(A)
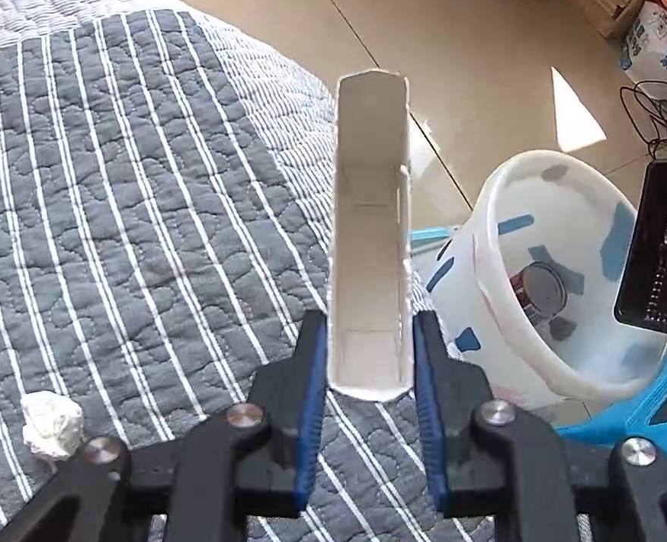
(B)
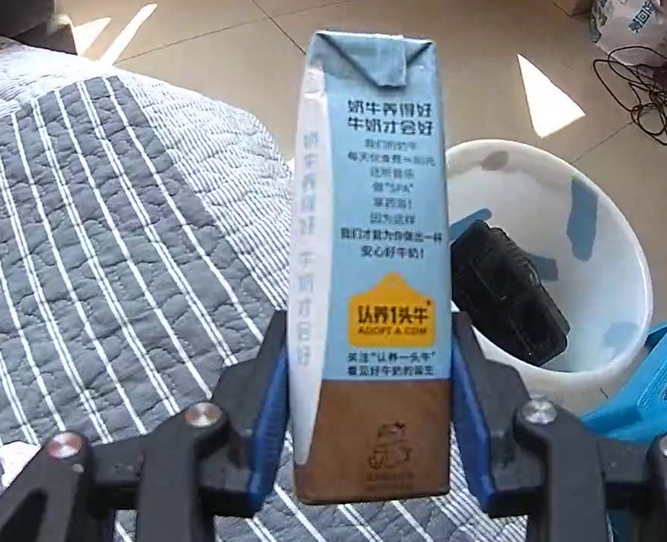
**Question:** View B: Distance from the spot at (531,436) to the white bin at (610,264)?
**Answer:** The distance is about 30.3 cm.

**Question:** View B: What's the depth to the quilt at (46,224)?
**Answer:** Depth: 27.2 cm.

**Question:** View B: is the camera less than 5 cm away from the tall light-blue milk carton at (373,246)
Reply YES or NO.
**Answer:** NO.

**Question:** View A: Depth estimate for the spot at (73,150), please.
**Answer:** I'd say 25.3 cm.

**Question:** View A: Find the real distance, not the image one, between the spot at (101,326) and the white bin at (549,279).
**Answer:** About 36.1 cm, straight-line.

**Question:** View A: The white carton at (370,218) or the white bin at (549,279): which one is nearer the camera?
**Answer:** The white carton is nearer the lens.

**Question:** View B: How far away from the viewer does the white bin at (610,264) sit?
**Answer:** It's roughly 31.6 cm from the lens.

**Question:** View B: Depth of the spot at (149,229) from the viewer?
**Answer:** Roughly 28.4 cm from the viewpoint.

